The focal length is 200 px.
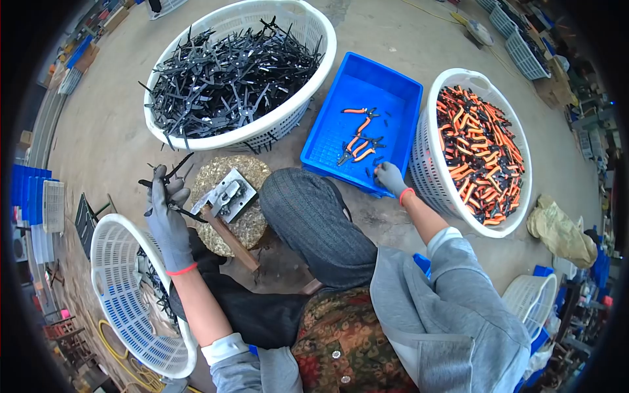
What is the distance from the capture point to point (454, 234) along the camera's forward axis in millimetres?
341

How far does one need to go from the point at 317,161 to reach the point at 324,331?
612 millimetres

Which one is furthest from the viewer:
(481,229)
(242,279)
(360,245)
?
(242,279)

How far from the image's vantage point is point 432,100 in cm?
47.7

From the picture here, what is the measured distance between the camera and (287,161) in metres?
0.746

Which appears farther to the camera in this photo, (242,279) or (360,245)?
(242,279)

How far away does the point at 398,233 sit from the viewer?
791 millimetres

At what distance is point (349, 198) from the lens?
778 mm

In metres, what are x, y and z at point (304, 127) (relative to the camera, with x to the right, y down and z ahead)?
(-0.064, -0.315, 0.776)

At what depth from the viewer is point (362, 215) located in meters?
0.779

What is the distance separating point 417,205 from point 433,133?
219 mm

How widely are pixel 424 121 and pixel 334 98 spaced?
383mm

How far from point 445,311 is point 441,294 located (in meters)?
0.070

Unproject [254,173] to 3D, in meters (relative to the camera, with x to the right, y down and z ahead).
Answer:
(-0.151, -0.071, 0.444)

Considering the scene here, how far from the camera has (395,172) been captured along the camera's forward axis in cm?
54.8

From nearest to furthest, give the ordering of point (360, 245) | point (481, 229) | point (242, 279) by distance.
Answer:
1. point (360, 245)
2. point (481, 229)
3. point (242, 279)

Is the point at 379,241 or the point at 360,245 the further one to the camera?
the point at 379,241

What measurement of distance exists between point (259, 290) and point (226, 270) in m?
0.162

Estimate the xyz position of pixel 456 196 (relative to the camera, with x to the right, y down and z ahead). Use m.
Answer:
(0.385, -0.023, 0.477)

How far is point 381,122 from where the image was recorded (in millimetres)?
788

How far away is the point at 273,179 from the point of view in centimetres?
30.7

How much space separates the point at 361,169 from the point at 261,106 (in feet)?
1.469
